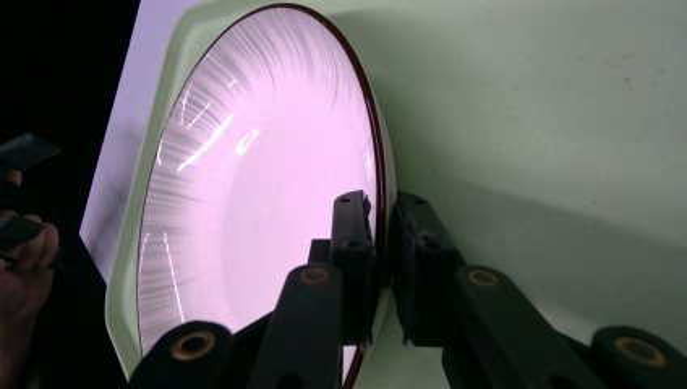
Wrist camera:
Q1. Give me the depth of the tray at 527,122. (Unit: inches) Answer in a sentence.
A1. I'd say 3.7 inches.

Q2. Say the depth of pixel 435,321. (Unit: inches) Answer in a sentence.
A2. The depth is 2.8 inches.

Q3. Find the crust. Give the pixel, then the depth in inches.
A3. I'd need a view that shows the crust, and this one doesn't.

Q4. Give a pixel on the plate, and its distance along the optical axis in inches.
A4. 258,187, 7.1 inches

